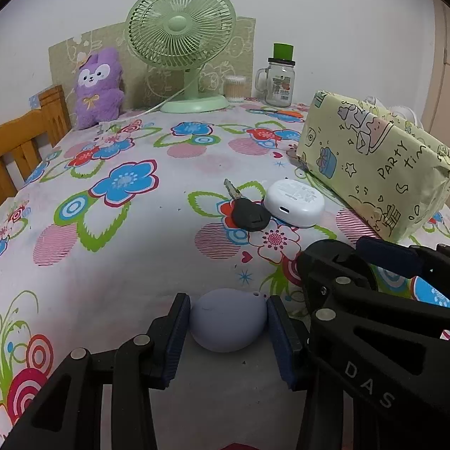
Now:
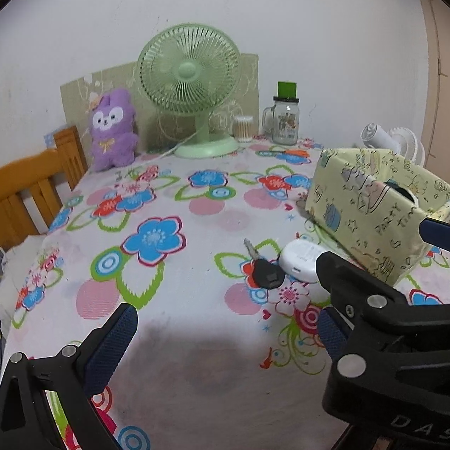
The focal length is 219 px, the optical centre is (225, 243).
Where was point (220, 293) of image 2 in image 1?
[191, 233]
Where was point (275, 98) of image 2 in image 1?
[270, 60]
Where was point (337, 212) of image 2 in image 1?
[332, 155]
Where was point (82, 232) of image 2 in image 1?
[53, 181]
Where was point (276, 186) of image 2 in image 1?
[265, 136]
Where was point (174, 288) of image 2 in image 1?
[137, 228]
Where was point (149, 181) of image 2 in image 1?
[130, 132]
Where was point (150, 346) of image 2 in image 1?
[100, 294]
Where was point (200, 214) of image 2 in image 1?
[178, 157]
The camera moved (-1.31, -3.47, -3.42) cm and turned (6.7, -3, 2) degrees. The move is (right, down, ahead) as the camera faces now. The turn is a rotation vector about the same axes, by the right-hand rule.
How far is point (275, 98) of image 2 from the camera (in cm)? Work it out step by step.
Same point in image 1: (270, 60)
Lens distortion: too large to triangulate
Depth: about 48.2 cm
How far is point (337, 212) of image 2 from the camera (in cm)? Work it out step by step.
Same point in image 1: (332, 155)
Lens distortion: too large to triangulate
Depth: about 22.9 cm
